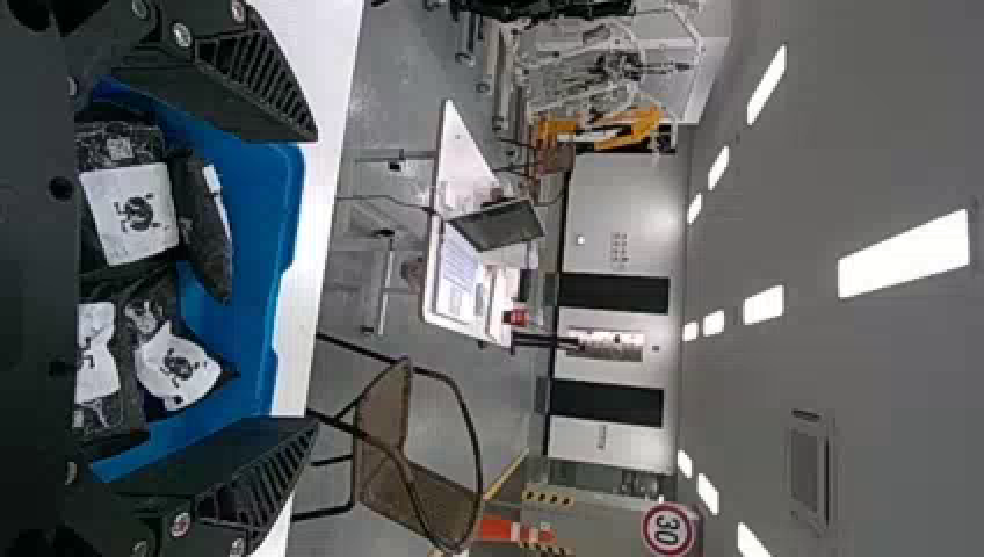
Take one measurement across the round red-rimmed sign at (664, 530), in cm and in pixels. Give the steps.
Actual size ≈ 43.6 cm
Edges: (644, 530), (695, 530)
Size in the image = 695 - 644 = 51 px
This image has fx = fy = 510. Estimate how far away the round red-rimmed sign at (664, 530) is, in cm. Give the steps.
Depth = focal length * actual size / size in the image = 510 * 43.6 / 51 = 436.0 cm
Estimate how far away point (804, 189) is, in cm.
432.6
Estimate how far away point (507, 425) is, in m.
6.46
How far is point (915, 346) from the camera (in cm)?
266.2
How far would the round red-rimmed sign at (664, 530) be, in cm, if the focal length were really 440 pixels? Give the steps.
Depth = focal length * actual size / size in the image = 440 * 43.6 / 51 = 376.2 cm
